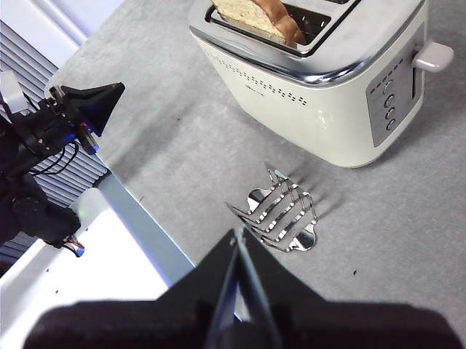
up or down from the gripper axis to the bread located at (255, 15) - Up.
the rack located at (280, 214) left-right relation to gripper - Right.
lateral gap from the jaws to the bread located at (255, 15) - Right 15 mm.
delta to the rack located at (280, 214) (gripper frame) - Right 54 mm; down 133 mm; forward 275 mm.
